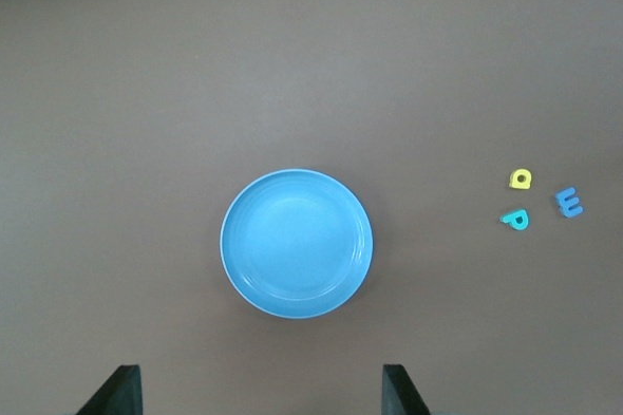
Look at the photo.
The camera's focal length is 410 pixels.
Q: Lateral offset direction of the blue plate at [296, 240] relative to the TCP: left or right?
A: Right.
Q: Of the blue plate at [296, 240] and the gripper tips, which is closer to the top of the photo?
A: The blue plate at [296, 240] is nearer the top of the photo than the gripper tips.
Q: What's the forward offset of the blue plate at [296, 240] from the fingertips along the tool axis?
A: 38.6 cm from the fingertips.
